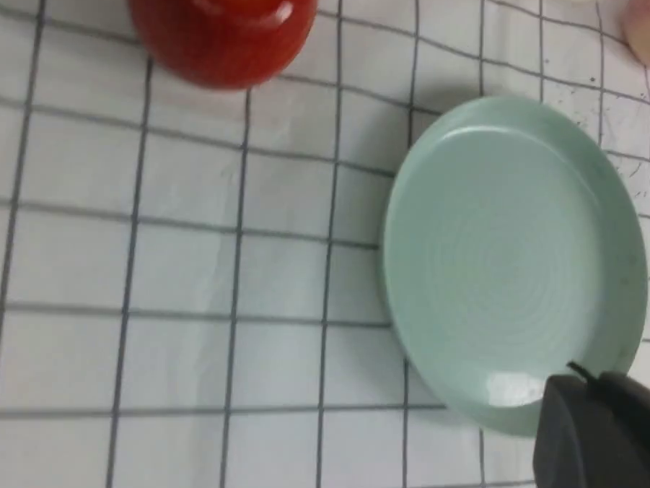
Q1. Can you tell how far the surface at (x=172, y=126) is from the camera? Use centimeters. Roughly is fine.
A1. 31

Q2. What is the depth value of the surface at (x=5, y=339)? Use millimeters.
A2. 268

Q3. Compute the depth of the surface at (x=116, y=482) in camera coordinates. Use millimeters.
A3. 276

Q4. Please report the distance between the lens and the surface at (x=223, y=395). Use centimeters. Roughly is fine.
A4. 30

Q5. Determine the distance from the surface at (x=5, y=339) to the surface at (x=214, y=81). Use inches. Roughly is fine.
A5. 5

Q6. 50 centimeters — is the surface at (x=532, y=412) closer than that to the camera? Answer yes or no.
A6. Yes.

